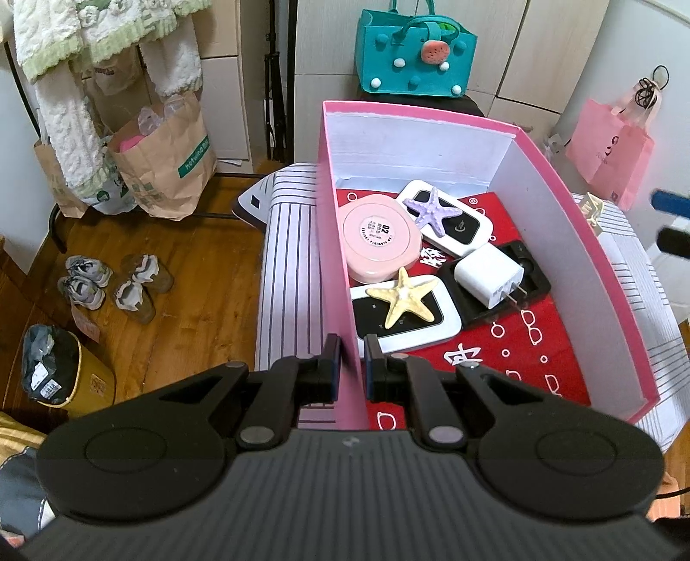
Q1. Point to a black case.
A1. <535, 283>

Q2. Locate the pink box and estimate the distance from the camera (inches).
A2. <555, 181>, 9.5 in

Q3. Nearer to camera: the spot at <496, 407>, or the spot at <90, 233>?
A3. the spot at <496, 407>

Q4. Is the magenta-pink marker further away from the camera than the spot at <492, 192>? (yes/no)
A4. I can't find the magenta-pink marker in this picture.

Q5. At which pixel can you see the yellow starfish, and how far away, in inches?
A5. <406, 298>, 9.3 in

Q6. If I'm looking through this camera, how far away is the spot at <211, 216> (inches)?
A6. 42.5 in

